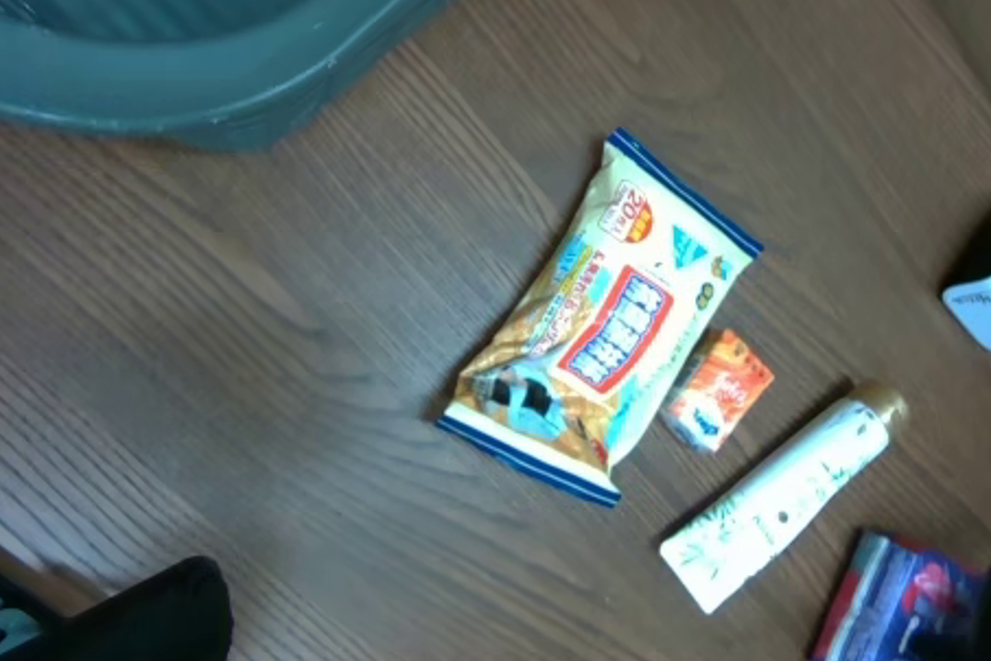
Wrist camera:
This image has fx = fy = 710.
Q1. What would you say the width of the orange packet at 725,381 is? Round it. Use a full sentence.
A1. In reality, the orange packet at 725,381 is 5 cm wide.

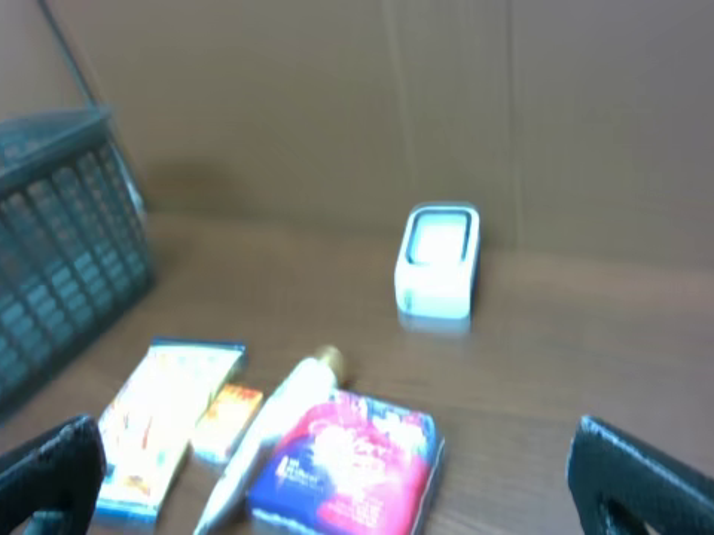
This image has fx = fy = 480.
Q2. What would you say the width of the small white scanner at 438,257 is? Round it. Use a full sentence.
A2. In reality, the small white scanner at 438,257 is 9 cm wide.

